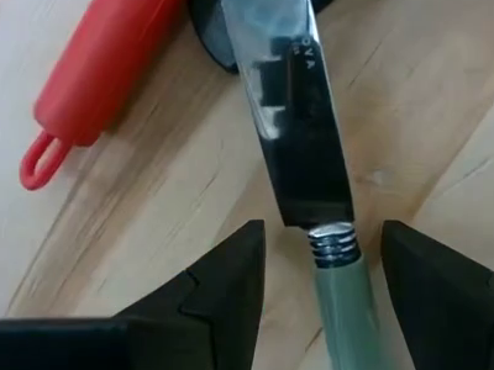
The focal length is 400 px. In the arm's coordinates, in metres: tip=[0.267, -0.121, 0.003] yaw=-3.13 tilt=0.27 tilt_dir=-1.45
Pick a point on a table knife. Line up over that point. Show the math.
Table knife: pixel (298, 127)
Spot straight below the gripper: (325, 237)
Gap right in the picture ≈ -0.008 m
Gap up in the picture ≈ 0.029 m
Picture right, in the arm's axes = (cos(yaw), sin(yaw)) = (cos(-3.13), sin(-3.13)) = (-1.000, -0.012)
Picture up, in the arm's axes = (-sin(yaw), cos(yaw)) = (0.012, -1.000)
Move = gap right × picture right + gap up × picture up = -0.008 × (-1.000, -0.012) + 0.029 × (0.012, -1.000) = (0.008, -0.029) m
Goal = tip + move = (0.267, -0.121) + (0.008, -0.029) = (0.275, -0.150) m
Distance to move = √(0.008² + (-0.029)²) = 0.030 m
Lined up already (within 0.02 m)? 0.030 ≥ 0.02, so no
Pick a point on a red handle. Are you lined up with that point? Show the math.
Red handle: pixel (119, 47)
Spot straight below the gripper: (325, 237)
Gap right in the picture ≈ -0.051 m
Gap up in the picture ≈ 0.050 m
Picture right, in the arm's axes = (cos(yaw), sin(yaw)) = (cos(-3.13), sin(-3.13)) = (-1.000, -0.012)
Picture up, in the arm's axes = (-sin(yaw), cos(yaw)) = (0.012, -1.000)
Move = gap right × picture right + gap up × picture up = -0.051 × (-1.000, -0.012) + 0.050 × (0.012, -1.000) = (0.052, -0.049) m
Goal = tip + move = (0.267, -0.121) + (0.052, -0.049) = (0.319, -0.170) m
Distance to move = √(0.052² + (-0.049)²) = 0.071 m
Lined up (within 0.02 m)? 0.071 ≥ 0.02, so no
